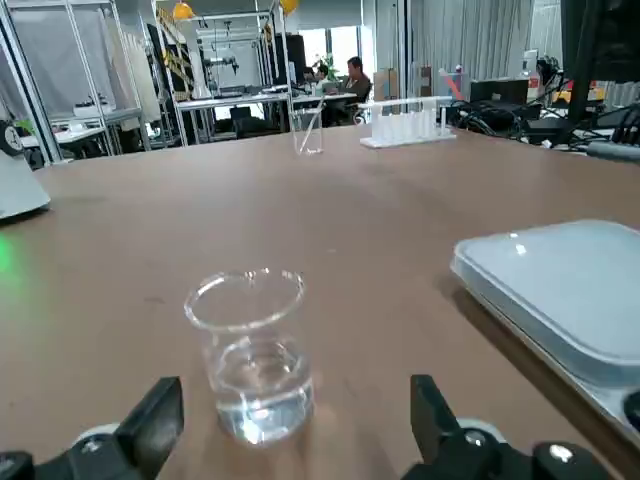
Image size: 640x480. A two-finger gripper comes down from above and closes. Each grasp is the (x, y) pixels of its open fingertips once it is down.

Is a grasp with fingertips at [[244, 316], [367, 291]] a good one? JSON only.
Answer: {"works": false, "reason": "finger_hits_object"}

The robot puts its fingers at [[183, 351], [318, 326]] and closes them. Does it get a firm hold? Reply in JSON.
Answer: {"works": true}

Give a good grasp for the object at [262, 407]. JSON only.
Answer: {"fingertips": [[175, 367], [324, 331]]}

